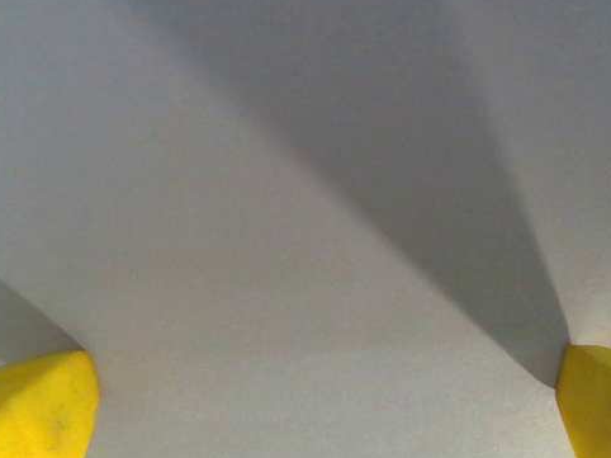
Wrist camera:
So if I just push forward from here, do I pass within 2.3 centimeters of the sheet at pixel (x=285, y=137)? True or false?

false

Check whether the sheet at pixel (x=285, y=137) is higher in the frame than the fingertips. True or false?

true

